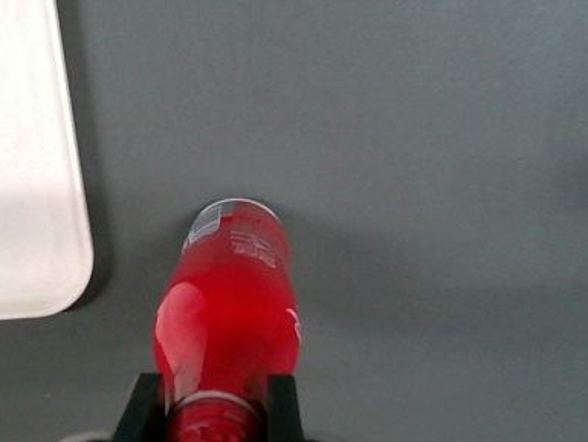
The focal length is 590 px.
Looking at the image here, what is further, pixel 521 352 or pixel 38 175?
pixel 521 352

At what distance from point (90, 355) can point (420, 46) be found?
0.24 metres

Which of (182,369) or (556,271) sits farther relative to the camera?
(556,271)

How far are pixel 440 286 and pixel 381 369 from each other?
5.7 centimetres

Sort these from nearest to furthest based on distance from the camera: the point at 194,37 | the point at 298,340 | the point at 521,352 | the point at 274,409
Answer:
the point at 274,409 → the point at 298,340 → the point at 194,37 → the point at 521,352

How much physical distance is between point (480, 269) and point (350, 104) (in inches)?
4.50

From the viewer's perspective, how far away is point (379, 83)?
298 mm

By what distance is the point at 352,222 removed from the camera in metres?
0.32

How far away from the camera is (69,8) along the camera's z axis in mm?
277

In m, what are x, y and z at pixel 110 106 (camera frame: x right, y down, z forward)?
(-0.093, -0.058, 0.291)

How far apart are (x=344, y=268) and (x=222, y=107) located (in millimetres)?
107

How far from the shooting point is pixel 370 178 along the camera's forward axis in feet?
1.01

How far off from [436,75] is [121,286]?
0.20 m

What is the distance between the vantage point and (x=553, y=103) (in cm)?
30.6

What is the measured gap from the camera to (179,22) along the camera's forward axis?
0.928ft

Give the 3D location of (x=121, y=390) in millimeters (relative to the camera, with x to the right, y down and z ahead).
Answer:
(-99, 97, 331)

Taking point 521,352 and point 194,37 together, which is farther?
point 521,352

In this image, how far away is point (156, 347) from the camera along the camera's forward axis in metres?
0.18

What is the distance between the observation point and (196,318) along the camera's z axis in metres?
0.18

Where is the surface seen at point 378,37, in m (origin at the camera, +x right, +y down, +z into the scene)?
(0.041, -0.090, 0.292)

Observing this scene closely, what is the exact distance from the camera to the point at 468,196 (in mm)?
315

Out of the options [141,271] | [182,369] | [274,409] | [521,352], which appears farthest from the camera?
[521,352]

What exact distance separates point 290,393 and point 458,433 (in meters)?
0.25
